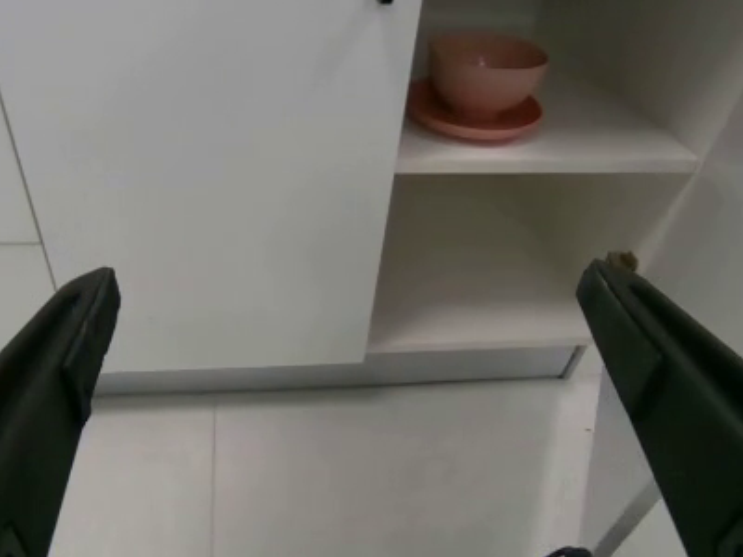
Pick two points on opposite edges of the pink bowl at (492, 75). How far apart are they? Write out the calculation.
True size ≈ 12.6 cm
Endpoints: (431, 75), (543, 75)
Apparent size = 543 − 431 = 112 px
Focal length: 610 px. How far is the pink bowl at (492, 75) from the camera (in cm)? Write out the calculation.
Distance = focal length × true size ÷ apparent size = 610 × 12.6 ÷ 112 = 68.6 cm
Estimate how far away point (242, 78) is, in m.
0.57
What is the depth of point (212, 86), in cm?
57.2
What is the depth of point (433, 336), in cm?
85.6
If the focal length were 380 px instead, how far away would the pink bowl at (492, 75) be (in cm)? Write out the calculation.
Distance = focal length × true size ÷ apparent size = 380 × 12.6 ÷ 112 = 42.8 cm
